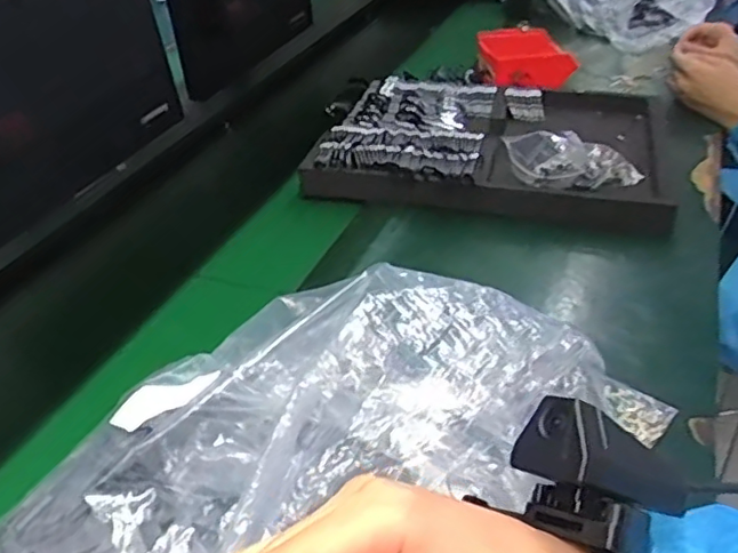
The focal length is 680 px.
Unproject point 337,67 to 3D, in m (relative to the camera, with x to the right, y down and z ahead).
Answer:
(-0.076, -0.502, 1.631)

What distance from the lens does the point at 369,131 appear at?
2.863 ft

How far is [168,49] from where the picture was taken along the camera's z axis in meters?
0.942

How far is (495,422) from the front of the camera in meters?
0.337

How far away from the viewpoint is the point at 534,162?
0.831 meters

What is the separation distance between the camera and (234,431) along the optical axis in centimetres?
50.8

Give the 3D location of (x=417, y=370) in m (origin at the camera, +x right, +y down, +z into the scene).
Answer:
(0.025, 0.049, 0.350)

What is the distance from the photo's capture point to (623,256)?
0.732m

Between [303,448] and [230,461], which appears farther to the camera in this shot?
[230,461]

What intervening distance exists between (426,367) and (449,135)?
553mm

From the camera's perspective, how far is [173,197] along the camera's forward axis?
3.139 ft

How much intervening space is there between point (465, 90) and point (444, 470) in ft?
2.459

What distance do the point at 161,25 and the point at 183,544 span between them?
29.21 inches

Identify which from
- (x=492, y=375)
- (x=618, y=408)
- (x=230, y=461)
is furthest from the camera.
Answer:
(x=618, y=408)

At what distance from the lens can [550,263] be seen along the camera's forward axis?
722 mm

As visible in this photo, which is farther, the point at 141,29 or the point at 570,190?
the point at 141,29

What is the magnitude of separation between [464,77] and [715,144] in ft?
1.207

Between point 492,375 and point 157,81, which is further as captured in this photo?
point 157,81

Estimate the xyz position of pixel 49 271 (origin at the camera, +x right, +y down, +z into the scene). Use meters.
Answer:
(-0.409, -0.007, 0.868)

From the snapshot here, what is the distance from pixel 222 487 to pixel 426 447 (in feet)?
0.521

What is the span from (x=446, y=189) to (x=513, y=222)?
8.6cm

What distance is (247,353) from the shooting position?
521 millimetres

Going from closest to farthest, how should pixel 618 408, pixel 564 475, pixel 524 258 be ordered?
pixel 564 475
pixel 618 408
pixel 524 258
